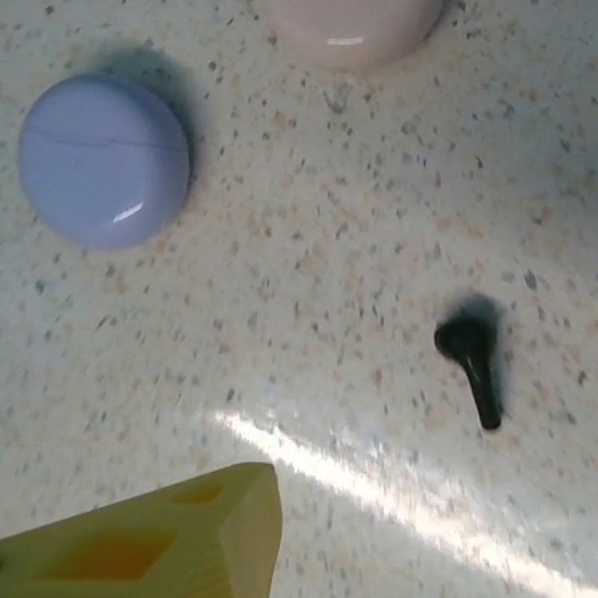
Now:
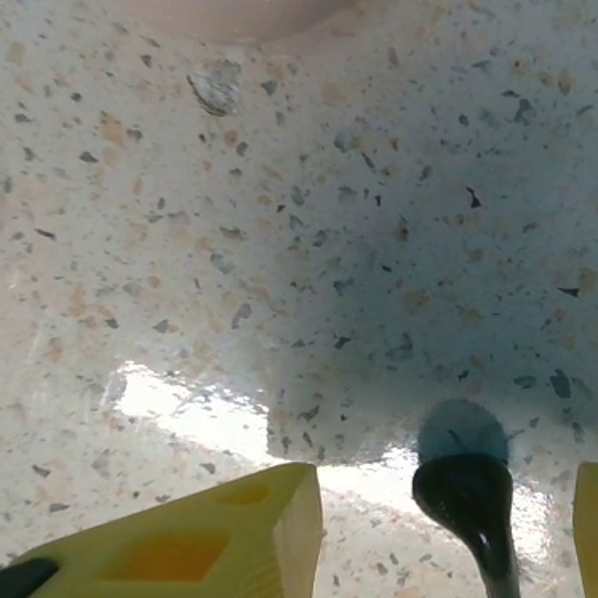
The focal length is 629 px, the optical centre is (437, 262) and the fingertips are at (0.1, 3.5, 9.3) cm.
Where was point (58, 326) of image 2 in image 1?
[237, 234]
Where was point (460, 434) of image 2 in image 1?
[465, 308]
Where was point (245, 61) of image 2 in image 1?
[355, 83]
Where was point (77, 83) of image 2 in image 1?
[265, 95]
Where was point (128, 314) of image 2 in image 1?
[278, 227]
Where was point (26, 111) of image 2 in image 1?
[237, 110]
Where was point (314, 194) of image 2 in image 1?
[387, 159]
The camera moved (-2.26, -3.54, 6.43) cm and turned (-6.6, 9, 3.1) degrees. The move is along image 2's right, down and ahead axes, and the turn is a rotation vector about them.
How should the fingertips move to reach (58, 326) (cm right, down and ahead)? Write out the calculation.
Same point in image 1: (237, 234)
Lens distortion: small
Corrected for the turn = (237, 234) rotated by (6.6, -9, -3.1) degrees = (115, 171)
Shift in y = 171 − 326 = -155 px
Pixels from centre = 171 − 262 = -91 px
Depth = (focal length × move down − pixels from centre × move ahead) / shift = (629 × (-3.54) − (-91) × 6.43) / (-155) = (-2226.66 − (-585.13)) / (-155) = -1641.53 / (-155) = 10.6 cm
Right of the camera = (x − centre x) × depth / focal length = (58 − 437) × 10.6 / 629 = -6.4 cm
Down from the camera = (y − centre y) × depth / focal length = (326 − 262) × 10.6 / 629 = 1.1 cm
From the fingertips = (right, down, depth) − fingertips = (-6.4, 1.1, 10.6) − (0.1, 3.5, 9.3) = (-6.5, -2.4, 1.3) cm
Is that point where the fingertips would close? no
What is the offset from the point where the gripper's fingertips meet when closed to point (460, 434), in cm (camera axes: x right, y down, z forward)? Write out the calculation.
Same point in image 1: (465, 308)
Lens distortion: small
Corrected for the turn = (465, 308) rotated by (6.6, -9, -3.1) degrees = (366, 236)
Shift in y = 236 − 434 = -198 px
Pixels from centre = 236 − 262 = -26 px
Depth = (focal length × move down − pixels from centre × move ahead) / shift = (629 × (-3.54) − (-26) × 6.43) / (-198) = (-2226.66 − (-167.18)) / (-198) = -2059.48 / (-198) = 10.4 cm
Right of the camera = (x − centre x) × depth / focal length = (460 − 437) × 10.4 / 629 = 0.4 cm
Down from the camera = (y − centre y) × depth / focal length = (434 − 262) × 10.4 / 629 = 2.8 cm
From the fingertips = (right, down, depth) − fingertips = (0.4, 2.8, 10.4) − (0.1, 3.5, 9.3) = (0.3, -0.7, 1.1) cm
Is that point where the fingertips would close? maybe
